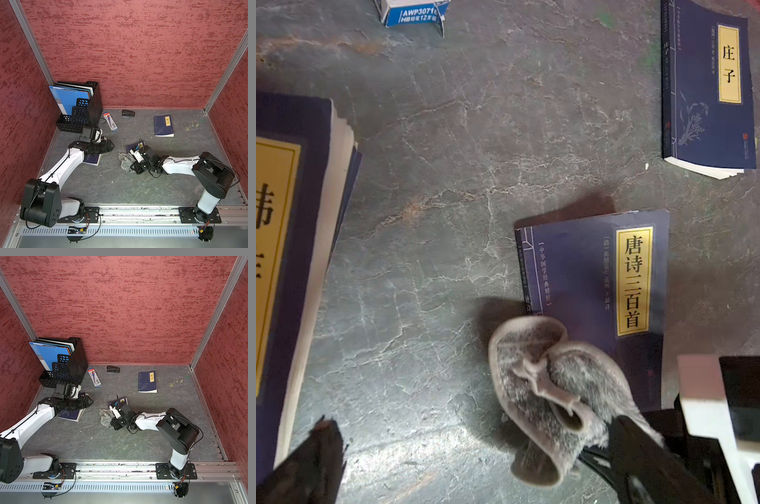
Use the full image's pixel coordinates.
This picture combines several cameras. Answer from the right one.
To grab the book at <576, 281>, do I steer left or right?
right

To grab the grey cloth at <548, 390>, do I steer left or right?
right

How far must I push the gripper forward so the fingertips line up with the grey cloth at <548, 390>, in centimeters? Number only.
8.0

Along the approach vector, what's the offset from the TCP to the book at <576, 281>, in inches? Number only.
6.5

